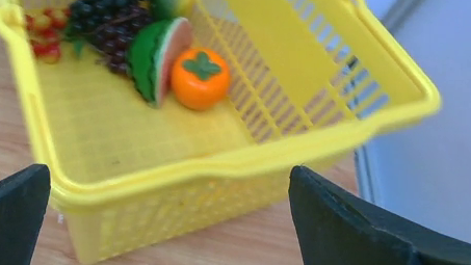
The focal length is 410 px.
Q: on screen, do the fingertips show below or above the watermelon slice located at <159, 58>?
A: below
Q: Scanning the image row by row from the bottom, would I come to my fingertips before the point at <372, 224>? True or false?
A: false
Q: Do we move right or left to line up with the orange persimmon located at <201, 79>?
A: right
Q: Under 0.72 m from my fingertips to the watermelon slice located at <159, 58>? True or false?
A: true
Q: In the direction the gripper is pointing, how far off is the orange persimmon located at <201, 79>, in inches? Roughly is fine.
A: 12 in
